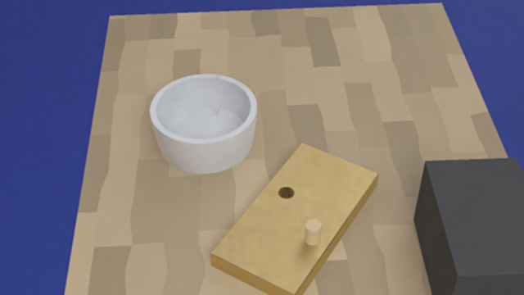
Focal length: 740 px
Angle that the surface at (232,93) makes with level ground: 85 degrees
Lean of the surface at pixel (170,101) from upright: 5 degrees
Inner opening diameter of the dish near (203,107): 6 centimetres
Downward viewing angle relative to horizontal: 44 degrees
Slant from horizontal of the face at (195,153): 85 degrees
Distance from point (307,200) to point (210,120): 10 centimetres
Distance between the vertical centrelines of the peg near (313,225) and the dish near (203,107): 11 centimetres
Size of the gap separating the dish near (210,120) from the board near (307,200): 3 centimetres
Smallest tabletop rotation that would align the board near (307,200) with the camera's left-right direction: 59 degrees
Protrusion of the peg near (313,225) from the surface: 1 centimetre
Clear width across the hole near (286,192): 1 centimetre
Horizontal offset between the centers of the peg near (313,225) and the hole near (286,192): 4 centimetres
